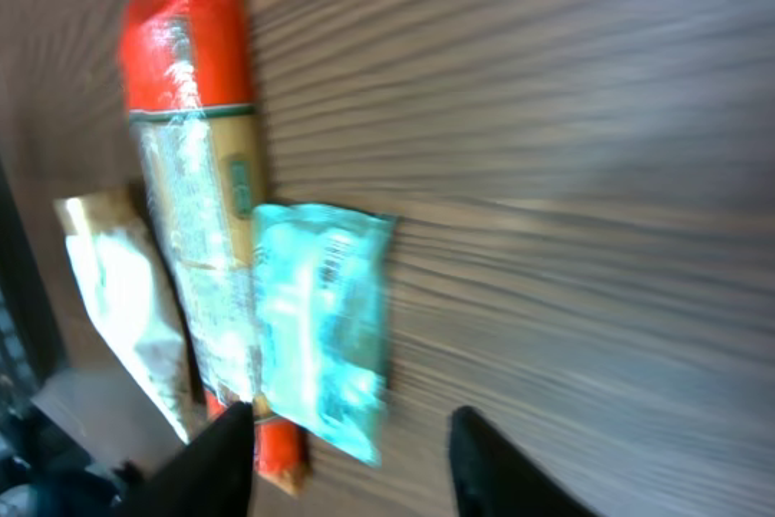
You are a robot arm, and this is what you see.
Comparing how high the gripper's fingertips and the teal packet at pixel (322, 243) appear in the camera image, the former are lower.
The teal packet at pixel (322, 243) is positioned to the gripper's left.
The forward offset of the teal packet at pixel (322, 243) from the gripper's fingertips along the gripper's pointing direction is 13 cm.
